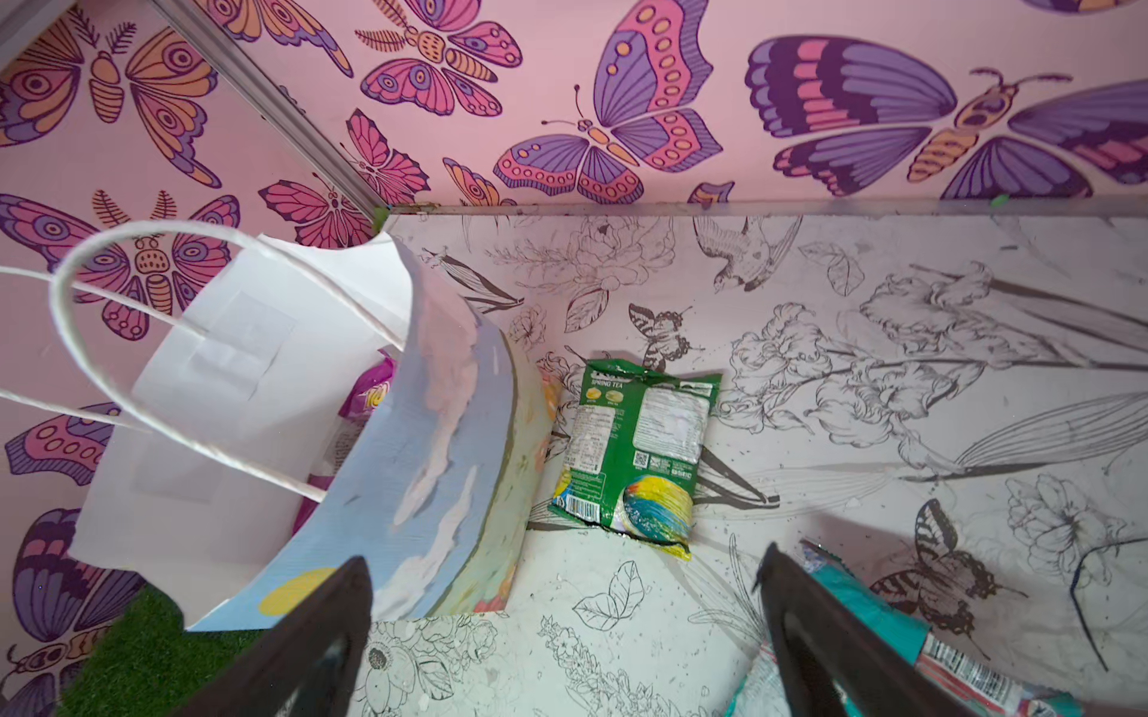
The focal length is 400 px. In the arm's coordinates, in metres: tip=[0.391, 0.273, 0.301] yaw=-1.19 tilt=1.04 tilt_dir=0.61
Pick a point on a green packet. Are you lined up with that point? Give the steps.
Green packet: pixel (628, 479)
Spot straight below the gripper: (693, 593)
Gap right in the image ≈ -0.036 m
Gap up in the image ≈ 0.081 m
Image right, in the arm's axes = (cos(yaw), sin(yaw)) = (cos(-1.19), sin(-1.19)) = (0.372, -0.928)
Image up, in the arm's axes = (-sin(yaw), cos(yaw)) = (0.928, 0.372)
Move = gap right · image right + gap up · image up = -0.036 · (0.372, -0.928) + 0.081 · (0.928, 0.372) = (0.062, 0.064) m
Goal = tip + move = (0.391, 0.273) + (0.062, 0.064) = (0.453, 0.337) m
Length of the move = √(0.062² + 0.064²) = 0.089 m
Lined up (within 0.02 m)? 0.089 ≥ 0.02, so no
